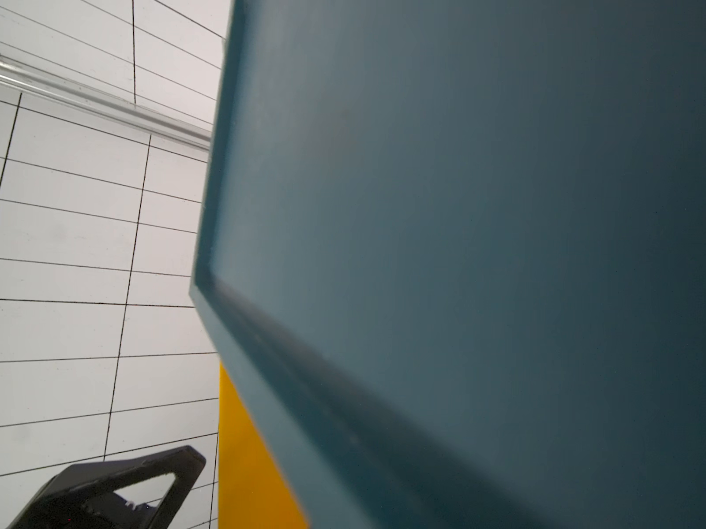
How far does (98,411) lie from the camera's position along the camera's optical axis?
1.654ft

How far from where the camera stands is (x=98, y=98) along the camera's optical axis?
20.50 inches

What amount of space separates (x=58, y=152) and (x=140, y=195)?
0.392 feet

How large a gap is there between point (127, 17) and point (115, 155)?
0.248 metres

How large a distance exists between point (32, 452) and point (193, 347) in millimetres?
236

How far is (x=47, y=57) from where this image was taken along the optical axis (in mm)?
453

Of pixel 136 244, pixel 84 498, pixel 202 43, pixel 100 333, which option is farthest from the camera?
pixel 136 244

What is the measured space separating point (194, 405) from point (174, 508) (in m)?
0.471

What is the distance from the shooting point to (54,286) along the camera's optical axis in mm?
490

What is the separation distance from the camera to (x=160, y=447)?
54.7 centimetres

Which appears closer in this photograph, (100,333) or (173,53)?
(173,53)

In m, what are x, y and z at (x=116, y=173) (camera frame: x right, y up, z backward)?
(-0.423, 0.154, -0.554)

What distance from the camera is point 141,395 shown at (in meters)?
0.539

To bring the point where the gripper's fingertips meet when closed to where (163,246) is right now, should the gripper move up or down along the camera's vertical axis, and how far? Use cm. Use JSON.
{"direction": "up", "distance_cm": 8.2}

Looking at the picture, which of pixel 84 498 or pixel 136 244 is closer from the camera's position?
pixel 84 498

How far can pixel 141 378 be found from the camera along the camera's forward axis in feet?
1.776

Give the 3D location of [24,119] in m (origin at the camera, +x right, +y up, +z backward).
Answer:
(-0.517, 0.214, -0.492)

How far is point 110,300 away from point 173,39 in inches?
15.74

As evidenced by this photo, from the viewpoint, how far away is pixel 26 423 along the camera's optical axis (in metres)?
0.457

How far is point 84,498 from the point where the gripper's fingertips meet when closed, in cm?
17.7

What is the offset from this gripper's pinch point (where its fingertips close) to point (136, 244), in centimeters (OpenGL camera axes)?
(-39.7, 8.5, -46.4)

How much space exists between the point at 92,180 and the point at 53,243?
11.3 cm

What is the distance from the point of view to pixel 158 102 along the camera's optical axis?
53.3cm

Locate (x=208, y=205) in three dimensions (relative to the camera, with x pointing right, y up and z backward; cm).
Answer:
(-4.9, 1.9, -10.4)

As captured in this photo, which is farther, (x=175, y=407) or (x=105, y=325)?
(x=175, y=407)

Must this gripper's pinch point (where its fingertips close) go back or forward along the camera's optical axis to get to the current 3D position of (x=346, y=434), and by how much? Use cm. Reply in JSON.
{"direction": "back", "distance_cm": 4.3}

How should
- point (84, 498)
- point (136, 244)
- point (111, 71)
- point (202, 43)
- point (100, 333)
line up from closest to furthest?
1. point (84, 498)
2. point (202, 43)
3. point (111, 71)
4. point (100, 333)
5. point (136, 244)
